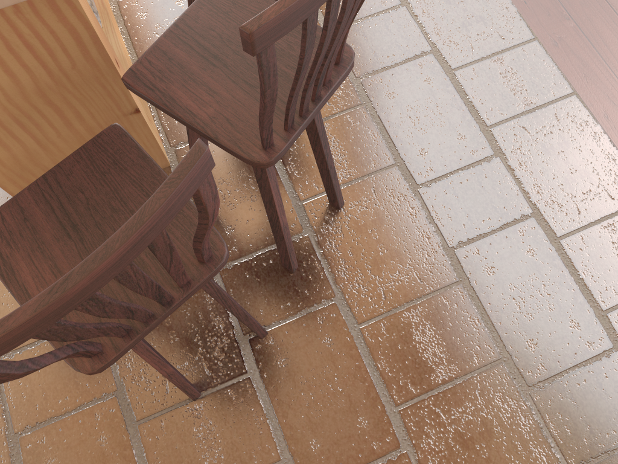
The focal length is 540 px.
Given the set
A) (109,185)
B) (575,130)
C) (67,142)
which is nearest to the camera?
(109,185)

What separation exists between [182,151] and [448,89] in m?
1.12

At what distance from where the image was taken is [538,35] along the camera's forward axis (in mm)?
2309

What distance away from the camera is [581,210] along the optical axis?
6.66ft

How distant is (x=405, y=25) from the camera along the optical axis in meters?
2.34

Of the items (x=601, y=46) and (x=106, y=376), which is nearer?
(x=106, y=376)

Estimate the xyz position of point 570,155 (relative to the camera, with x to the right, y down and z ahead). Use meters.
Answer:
(1.03, -0.30, 2.11)

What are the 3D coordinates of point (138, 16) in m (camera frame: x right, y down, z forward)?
(-0.76, -0.96, 2.38)

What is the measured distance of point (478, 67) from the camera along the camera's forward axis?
7.40ft

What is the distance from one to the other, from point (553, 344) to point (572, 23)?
1409mm

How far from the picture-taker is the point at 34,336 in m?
0.63

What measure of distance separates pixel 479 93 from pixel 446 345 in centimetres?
105

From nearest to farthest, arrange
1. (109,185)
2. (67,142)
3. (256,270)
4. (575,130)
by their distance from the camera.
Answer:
(109,185) < (67,142) < (256,270) < (575,130)

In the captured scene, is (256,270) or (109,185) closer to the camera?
(109,185)

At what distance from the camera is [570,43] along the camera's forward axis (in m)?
2.29

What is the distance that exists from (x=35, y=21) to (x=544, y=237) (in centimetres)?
177

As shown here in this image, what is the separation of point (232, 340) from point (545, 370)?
109cm

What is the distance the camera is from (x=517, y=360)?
1.84 metres

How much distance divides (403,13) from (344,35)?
145 centimetres

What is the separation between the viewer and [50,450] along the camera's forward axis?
1766mm

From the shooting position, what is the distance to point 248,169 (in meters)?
2.11

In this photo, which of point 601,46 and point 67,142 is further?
point 601,46

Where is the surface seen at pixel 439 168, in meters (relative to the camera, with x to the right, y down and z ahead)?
(0.51, -0.25, 2.10)
